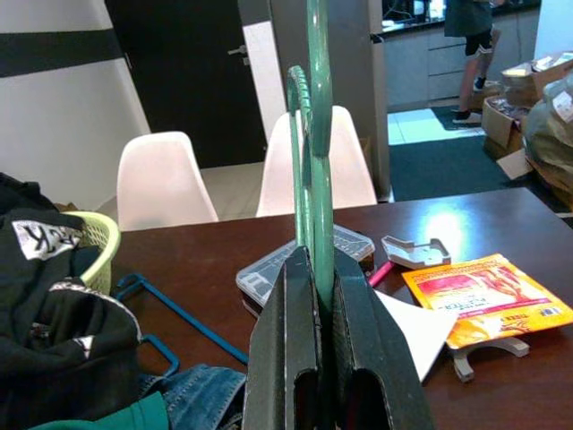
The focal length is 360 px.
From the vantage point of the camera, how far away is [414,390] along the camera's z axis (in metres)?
0.064

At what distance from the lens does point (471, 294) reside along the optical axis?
1.260 feet

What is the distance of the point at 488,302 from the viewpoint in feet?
1.207

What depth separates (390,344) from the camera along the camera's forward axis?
71 millimetres

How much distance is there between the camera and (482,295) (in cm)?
38.0

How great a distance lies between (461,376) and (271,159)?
88.1cm

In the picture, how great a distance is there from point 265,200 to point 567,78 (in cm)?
133.5

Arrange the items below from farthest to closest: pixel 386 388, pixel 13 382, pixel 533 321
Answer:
pixel 533 321 → pixel 13 382 → pixel 386 388

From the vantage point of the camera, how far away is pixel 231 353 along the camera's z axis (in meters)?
0.387

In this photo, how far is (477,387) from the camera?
1.019ft

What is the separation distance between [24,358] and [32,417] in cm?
4.1

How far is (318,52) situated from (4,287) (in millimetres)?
429

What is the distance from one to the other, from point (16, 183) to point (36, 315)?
0.457 m

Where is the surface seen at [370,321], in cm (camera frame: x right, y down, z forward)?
(1.7, 2.1, 7.3)

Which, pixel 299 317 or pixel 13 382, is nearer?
pixel 299 317

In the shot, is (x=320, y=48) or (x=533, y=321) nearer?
(x=320, y=48)

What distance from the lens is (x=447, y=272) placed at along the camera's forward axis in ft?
1.407

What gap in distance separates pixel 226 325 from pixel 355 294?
1.244 feet

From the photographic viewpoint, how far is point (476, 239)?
19.36 inches

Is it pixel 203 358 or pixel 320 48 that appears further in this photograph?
pixel 203 358

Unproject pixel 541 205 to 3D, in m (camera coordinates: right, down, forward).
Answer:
(0.381, -0.014, 0.541)

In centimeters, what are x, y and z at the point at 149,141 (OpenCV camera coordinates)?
(-38.4, -20.5, 100.8)

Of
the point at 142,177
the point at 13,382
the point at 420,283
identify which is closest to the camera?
the point at 13,382
